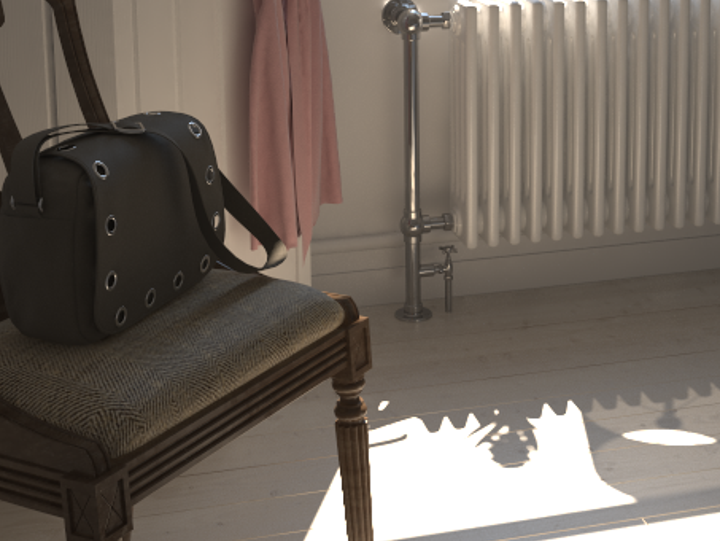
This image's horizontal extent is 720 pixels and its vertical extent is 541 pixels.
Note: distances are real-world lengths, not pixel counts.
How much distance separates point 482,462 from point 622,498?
0.25 m

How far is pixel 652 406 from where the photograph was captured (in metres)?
2.62

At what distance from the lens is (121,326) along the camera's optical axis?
1.71 meters

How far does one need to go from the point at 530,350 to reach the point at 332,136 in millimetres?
594

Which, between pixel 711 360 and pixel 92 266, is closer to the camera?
pixel 92 266

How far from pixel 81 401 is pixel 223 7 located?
3.34ft

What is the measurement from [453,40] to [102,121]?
44.0 inches

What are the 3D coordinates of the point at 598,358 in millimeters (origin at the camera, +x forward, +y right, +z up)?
(2825, 472, -173)

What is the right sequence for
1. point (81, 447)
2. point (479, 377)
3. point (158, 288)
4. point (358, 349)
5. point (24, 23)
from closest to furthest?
1. point (81, 447)
2. point (158, 288)
3. point (358, 349)
4. point (24, 23)
5. point (479, 377)

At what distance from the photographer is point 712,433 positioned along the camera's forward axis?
2509mm

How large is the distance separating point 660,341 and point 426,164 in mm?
621

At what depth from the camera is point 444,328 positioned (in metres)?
3.00

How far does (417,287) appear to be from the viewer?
3.03 meters

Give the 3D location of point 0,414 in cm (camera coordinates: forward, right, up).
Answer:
(160, -39, -15)

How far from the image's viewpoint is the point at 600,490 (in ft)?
7.67

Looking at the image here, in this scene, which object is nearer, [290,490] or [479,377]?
[290,490]

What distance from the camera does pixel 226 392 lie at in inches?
66.8

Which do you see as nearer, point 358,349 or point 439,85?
point 358,349

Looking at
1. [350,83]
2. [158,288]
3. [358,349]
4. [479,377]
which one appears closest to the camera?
[158,288]

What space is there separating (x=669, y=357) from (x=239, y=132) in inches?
38.6

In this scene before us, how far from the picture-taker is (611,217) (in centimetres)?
305

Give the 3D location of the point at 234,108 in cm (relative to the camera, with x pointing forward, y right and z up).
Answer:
(248, -22, 28)

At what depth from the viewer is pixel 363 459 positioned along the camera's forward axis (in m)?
1.96
